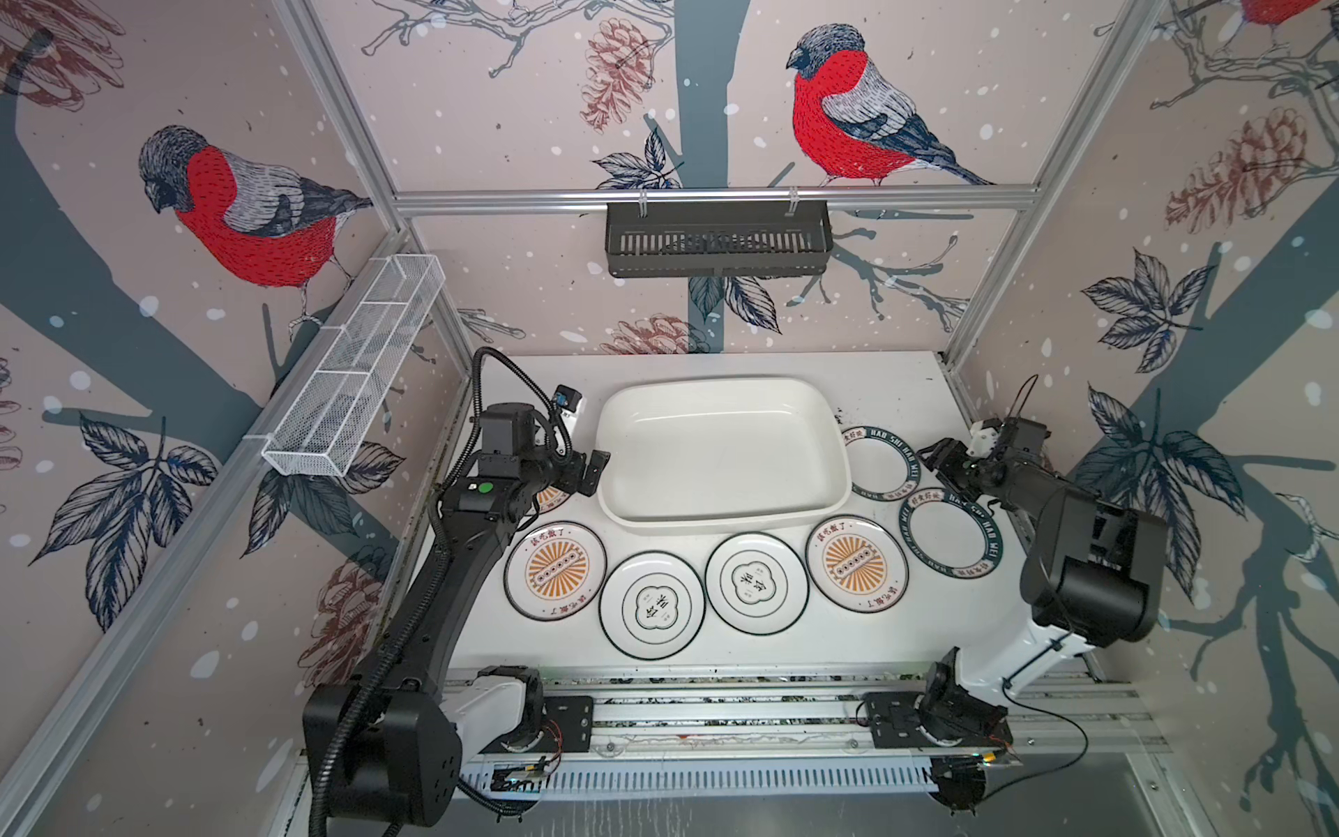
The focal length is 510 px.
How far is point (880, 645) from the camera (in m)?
0.82
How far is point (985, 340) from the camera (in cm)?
117.9
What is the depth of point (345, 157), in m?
0.85
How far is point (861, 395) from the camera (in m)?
1.16
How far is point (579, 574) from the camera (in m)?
0.90
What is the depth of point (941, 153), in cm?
90.8
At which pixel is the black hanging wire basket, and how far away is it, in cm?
(643, 239), 95.4 cm
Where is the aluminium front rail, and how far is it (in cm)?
(775, 715), 76.5 cm
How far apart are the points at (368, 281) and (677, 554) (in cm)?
71.4
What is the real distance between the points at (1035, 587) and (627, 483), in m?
0.68
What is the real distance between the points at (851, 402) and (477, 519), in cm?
87.5
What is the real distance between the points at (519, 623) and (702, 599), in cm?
30.6
